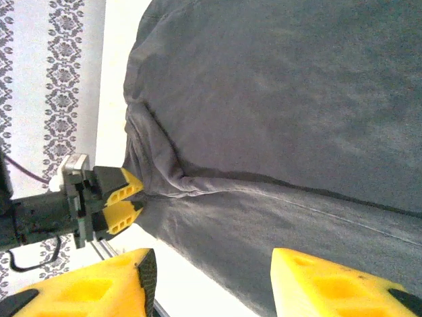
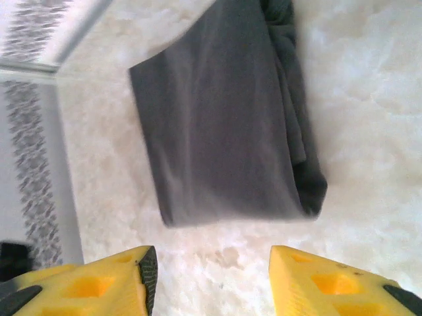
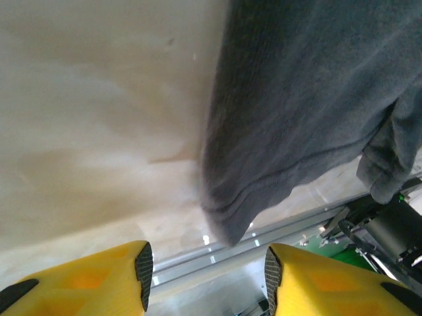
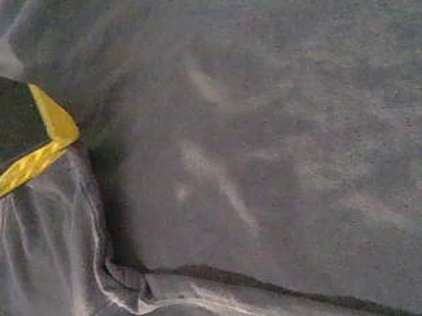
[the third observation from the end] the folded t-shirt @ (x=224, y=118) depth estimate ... 24.0 cm
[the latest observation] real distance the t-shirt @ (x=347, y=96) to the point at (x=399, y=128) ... 2.7 cm
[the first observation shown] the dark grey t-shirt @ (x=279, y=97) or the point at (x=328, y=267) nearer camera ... the point at (x=328, y=267)
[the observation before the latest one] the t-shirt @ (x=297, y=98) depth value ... 8.7 cm
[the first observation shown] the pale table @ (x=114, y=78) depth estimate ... 56.3 cm
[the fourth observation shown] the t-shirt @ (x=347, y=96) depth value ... 22.7 cm
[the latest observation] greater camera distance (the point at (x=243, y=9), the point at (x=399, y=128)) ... the point at (x=243, y=9)
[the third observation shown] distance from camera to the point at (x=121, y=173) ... 8.2 cm
